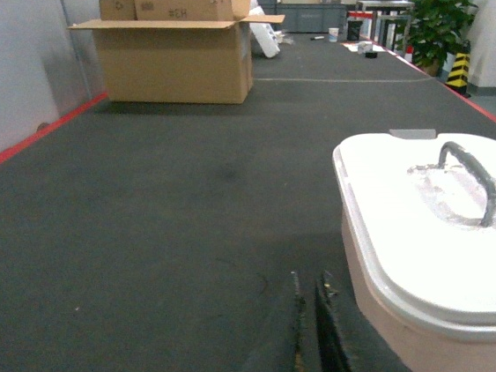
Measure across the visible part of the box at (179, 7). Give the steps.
Actual span ≈ 28.5 cm
Edges: (136, 7), (231, 7)
Span in pixels = 231 - 136 = 95 px
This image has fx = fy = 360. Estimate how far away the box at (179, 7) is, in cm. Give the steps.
Depth = focal length × actual span / span in pixels = 360 × 28.5 / 95 = 108.0 cm
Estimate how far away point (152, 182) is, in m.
0.721
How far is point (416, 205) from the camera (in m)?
0.344
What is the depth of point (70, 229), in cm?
58.4
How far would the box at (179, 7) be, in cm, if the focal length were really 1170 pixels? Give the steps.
Depth = focal length × actual span / span in pixels = 1170 × 28.5 / 95 = 351.0 cm
